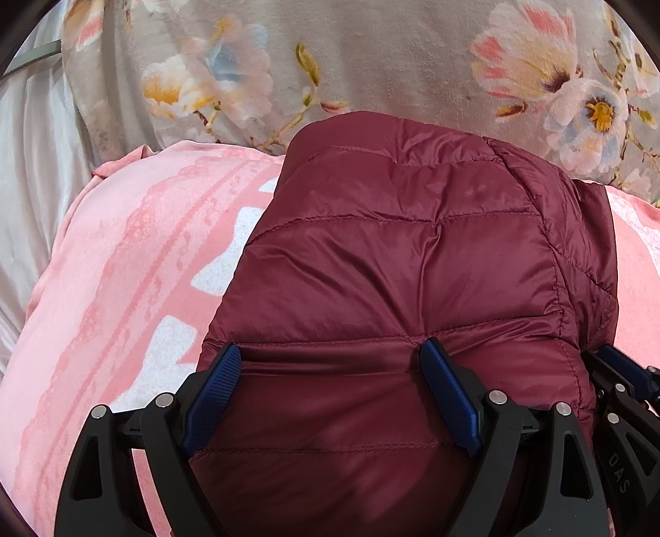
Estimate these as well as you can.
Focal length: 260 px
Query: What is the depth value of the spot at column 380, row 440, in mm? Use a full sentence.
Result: The image puts the spot at column 380, row 440 at a depth of 78 millimeters.
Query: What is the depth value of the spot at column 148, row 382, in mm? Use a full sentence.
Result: The image puts the spot at column 148, row 382 at a depth of 136 millimeters.
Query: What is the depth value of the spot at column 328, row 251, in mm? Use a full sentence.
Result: The image puts the spot at column 328, row 251 at a depth of 118 millimeters.
